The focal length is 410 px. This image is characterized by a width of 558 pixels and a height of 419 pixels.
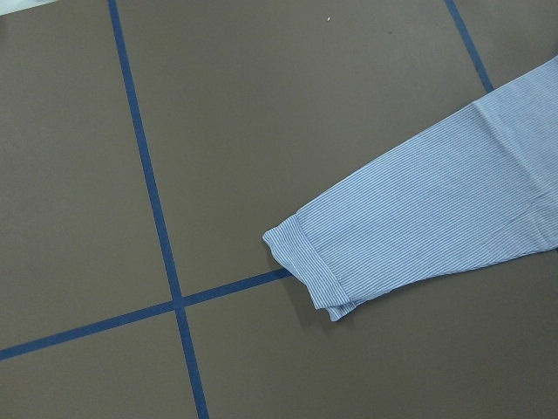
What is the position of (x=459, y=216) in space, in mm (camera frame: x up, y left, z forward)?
(-5, -194, 435)

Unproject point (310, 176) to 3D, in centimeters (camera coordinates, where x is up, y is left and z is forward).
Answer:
(3.9, -3.5, 44.8)

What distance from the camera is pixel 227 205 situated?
441 millimetres

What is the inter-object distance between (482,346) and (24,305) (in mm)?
469

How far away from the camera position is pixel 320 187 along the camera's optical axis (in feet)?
1.463

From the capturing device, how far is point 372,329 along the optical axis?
41.0 centimetres

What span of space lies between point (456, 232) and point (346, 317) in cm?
14.8

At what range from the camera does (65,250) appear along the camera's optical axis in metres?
0.432

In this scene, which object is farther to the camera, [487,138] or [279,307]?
[487,138]

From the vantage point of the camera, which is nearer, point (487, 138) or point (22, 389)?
point (22, 389)

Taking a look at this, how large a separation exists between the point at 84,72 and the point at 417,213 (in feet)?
1.369

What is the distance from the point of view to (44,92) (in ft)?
1.559

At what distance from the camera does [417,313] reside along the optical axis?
1.356ft

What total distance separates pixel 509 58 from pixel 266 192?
0.330 m

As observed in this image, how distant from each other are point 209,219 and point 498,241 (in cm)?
30.7

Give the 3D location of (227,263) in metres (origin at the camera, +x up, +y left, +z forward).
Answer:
(-0.054, 0.055, 0.427)

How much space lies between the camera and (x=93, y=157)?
456mm

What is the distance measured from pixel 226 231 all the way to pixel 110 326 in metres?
0.151

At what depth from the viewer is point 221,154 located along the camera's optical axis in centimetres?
45.5

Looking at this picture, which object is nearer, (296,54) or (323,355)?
(323,355)

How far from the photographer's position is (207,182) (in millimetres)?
447
